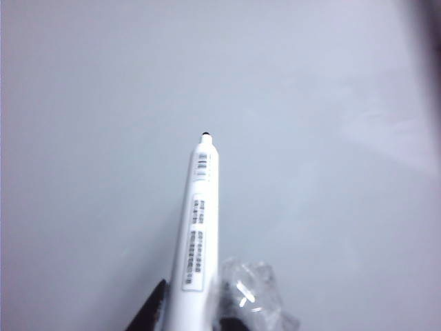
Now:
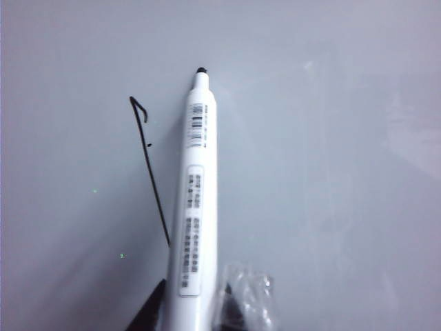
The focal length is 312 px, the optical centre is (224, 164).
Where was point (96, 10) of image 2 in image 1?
[76, 81]
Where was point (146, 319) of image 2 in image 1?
on the gripper
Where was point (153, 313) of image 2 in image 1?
on the gripper
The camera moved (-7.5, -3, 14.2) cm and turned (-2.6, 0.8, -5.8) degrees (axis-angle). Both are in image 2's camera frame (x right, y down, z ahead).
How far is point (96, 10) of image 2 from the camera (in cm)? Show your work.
Same point in image 1: (76, 81)
Lens distortion: small
Corrected for the turn = (76, 81) rotated by (2.6, -0.8, 5.8) degrees = (79, 50)
Disparity in y = 50 − 10 = 40 px
Pixels from centre = 50 − 164 = -114 px
Depth = (focal length × move down − pixels from centre × move ahead) ÷ disparity = (312 × (-3) − (-114) × 14.2) ÷ 40 = (-936 − (-1618.8)) ÷ 40 = 682.8 ÷ 40 = 17.1 cm
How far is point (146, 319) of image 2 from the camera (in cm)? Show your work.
Same point in image 1: it moves with the camera, so can't triangulate
Estimated depth ≈ 8.0 cm
